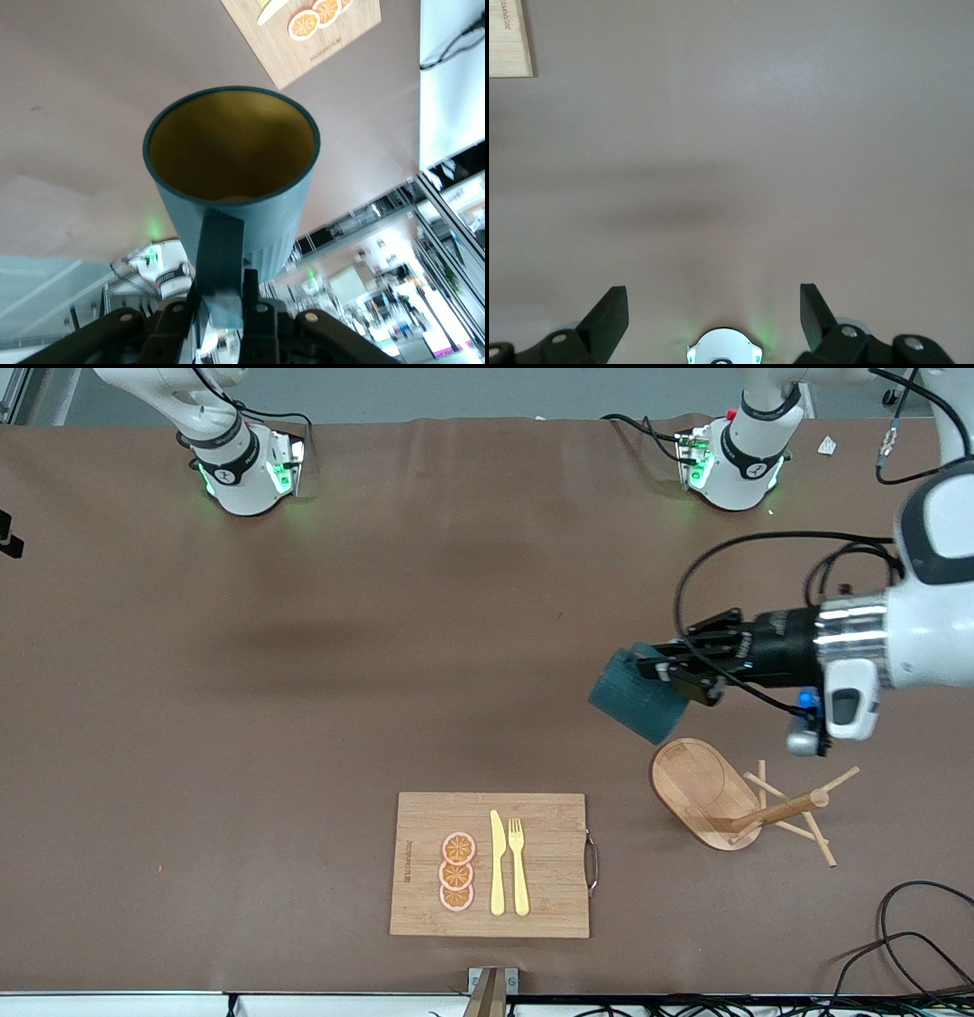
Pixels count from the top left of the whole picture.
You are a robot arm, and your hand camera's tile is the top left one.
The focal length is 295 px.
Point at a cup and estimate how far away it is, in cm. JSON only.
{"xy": [232, 182], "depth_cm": 21.3}
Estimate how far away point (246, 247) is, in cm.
14.5
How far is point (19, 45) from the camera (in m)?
0.420
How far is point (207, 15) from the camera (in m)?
0.472
